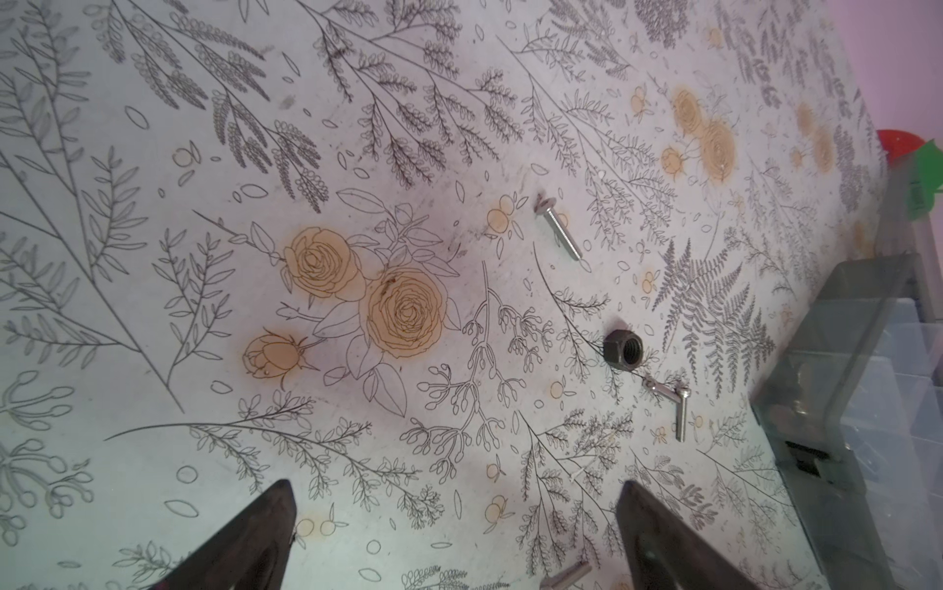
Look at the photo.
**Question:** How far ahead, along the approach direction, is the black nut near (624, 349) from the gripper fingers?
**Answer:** 0.107 m

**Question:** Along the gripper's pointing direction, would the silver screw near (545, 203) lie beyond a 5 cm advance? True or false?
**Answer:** True

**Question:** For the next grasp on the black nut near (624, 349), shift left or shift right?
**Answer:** Right

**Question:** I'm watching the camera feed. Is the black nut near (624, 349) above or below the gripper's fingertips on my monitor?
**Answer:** Above

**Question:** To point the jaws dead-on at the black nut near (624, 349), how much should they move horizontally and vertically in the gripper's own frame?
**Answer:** Right: 0.100 m, down: 0.026 m

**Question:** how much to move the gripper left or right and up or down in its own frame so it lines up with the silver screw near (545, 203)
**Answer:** Right: 0.046 m, up: 0.053 m

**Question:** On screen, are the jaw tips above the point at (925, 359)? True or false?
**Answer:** False

